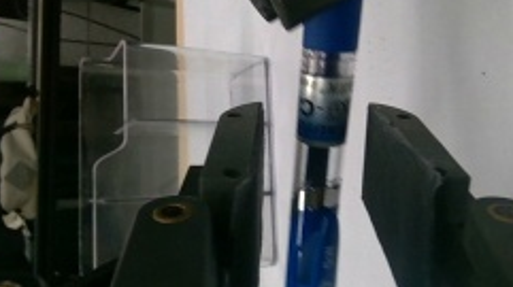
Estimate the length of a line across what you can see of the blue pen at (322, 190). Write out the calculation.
Physical size ≈ 1.0 cm
Edge pixels: (295, 188), (340, 192)
Size in pixels = √((340 − 295)² + (192 − 188)²) = 45 px
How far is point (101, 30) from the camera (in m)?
1.844
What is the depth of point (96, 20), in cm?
185.0
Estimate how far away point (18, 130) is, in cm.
106.5
